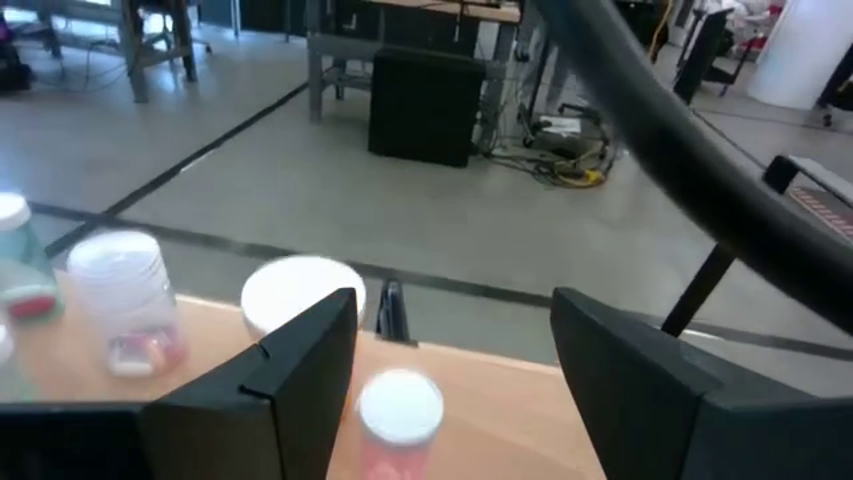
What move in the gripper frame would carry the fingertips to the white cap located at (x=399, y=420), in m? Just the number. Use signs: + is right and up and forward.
-0.018, -0.040, 0.007
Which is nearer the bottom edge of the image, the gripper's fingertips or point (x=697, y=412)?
point (x=697, y=412)
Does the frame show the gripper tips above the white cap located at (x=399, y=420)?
yes
